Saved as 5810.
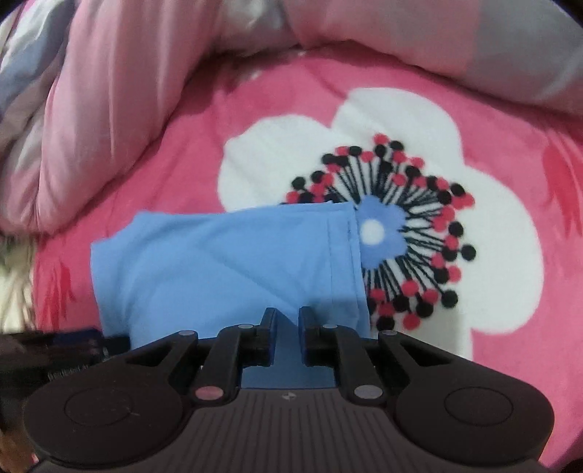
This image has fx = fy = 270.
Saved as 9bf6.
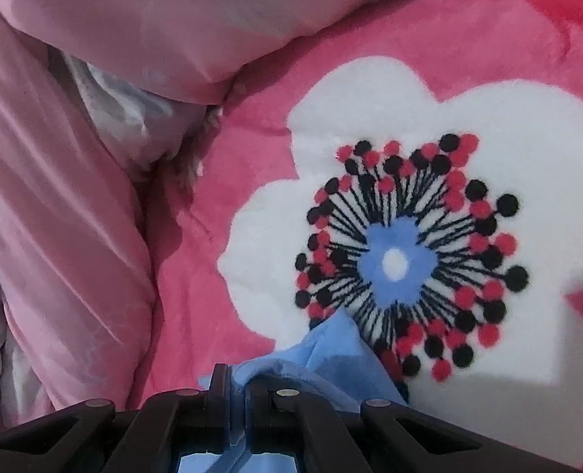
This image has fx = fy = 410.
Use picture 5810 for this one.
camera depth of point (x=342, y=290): 148 millimetres.
